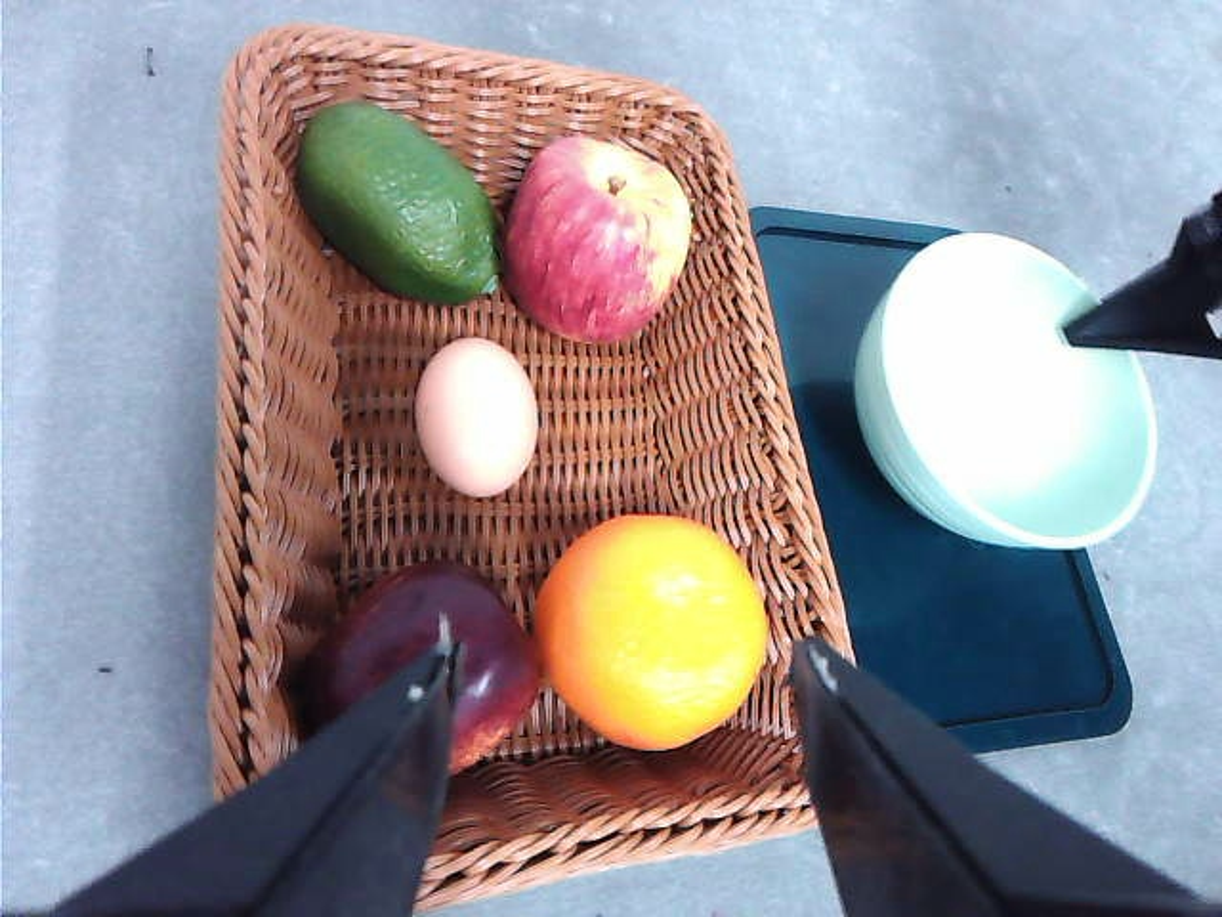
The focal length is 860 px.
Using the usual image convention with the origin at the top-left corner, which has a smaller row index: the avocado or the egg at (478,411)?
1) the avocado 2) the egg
1)
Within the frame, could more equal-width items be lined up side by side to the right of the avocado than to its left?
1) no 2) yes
2)
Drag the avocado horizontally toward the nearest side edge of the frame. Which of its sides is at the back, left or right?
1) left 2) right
2)
